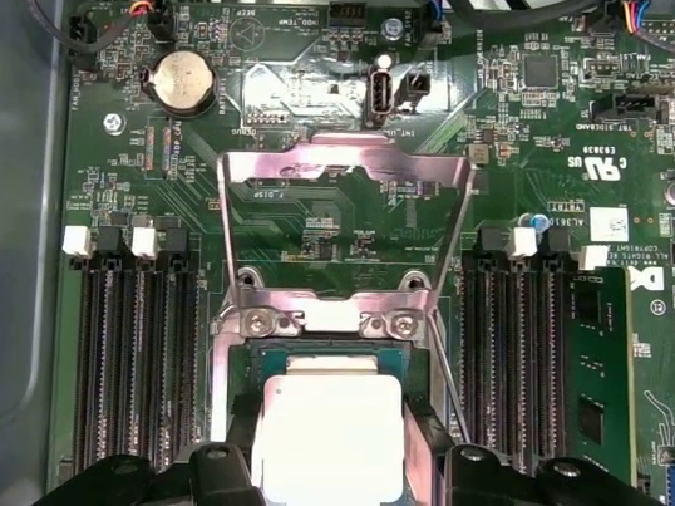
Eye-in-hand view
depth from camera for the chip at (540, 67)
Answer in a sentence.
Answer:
The chip at (540, 67) is at a depth of 17.1 cm.
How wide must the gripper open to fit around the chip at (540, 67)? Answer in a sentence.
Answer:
The real-world width of the chip at (540, 67) is close to 1.2 cm.
